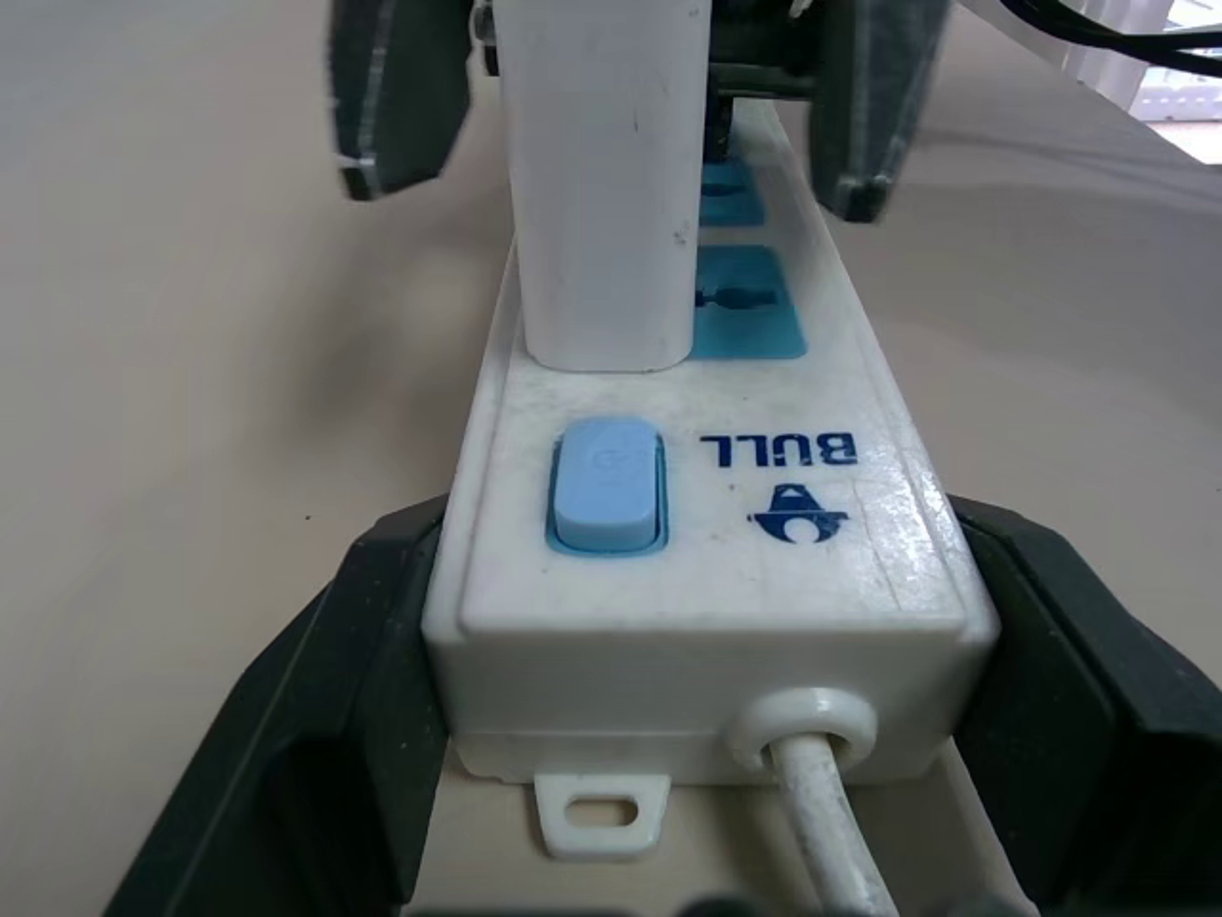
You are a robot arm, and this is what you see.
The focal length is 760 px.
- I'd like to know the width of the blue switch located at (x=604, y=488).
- 0.5 inches
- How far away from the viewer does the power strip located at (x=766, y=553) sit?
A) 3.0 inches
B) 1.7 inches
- A
